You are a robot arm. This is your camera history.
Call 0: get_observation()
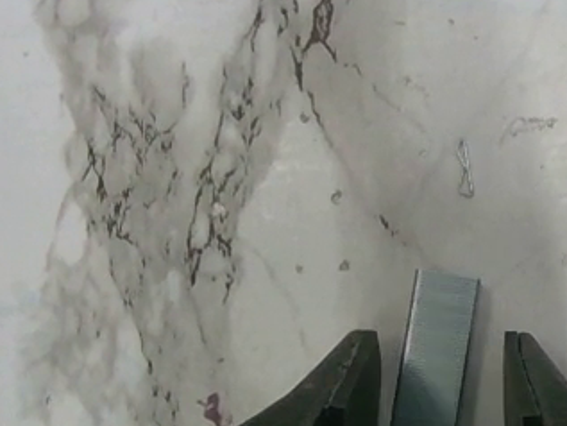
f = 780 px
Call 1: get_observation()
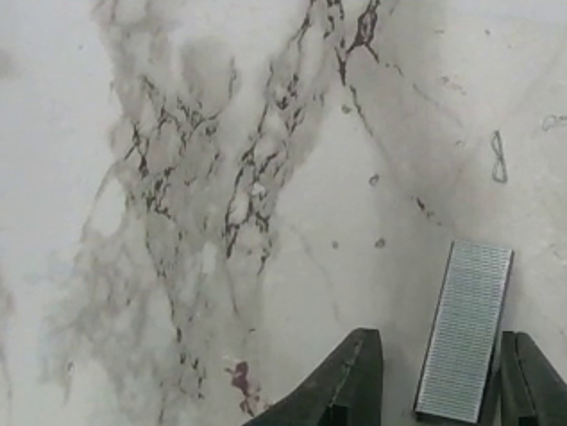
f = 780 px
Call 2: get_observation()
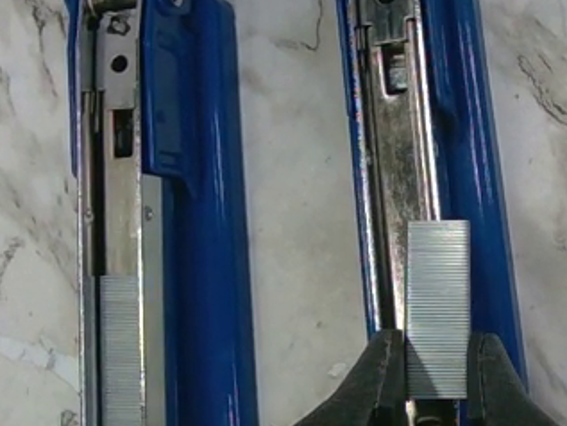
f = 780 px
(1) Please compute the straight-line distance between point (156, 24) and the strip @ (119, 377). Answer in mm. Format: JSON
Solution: {"result_mm": 79}
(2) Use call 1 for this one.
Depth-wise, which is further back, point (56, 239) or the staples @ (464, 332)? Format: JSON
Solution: {"result": "point (56, 239)"}
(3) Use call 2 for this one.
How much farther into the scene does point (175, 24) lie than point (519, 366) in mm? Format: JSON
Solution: {"result_mm": 27}
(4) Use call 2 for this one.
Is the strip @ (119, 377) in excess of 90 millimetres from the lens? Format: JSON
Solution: {"result": true}
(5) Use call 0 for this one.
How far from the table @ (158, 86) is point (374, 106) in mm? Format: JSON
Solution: {"result_mm": 49}
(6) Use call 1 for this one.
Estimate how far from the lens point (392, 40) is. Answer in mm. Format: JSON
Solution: {"result_mm": 183}
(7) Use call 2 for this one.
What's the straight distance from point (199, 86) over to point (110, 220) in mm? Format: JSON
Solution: {"result_mm": 39}
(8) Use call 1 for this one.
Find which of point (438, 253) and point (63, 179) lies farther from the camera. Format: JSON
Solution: {"result": "point (63, 179)"}
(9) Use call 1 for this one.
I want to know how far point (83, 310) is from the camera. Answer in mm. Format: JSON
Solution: {"result_mm": 173}
